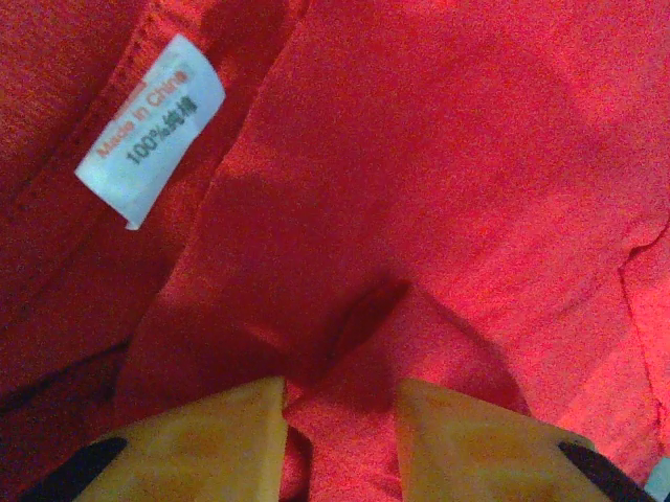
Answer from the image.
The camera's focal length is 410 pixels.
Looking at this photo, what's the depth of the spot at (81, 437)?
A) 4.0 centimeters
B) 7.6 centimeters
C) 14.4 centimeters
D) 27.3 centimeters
B) 7.6 centimeters
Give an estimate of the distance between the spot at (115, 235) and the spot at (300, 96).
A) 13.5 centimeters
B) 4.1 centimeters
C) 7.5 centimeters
B) 4.1 centimeters
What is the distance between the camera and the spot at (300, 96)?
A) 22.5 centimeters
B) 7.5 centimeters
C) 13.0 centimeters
B) 7.5 centimeters
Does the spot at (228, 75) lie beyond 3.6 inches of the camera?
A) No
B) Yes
A) No
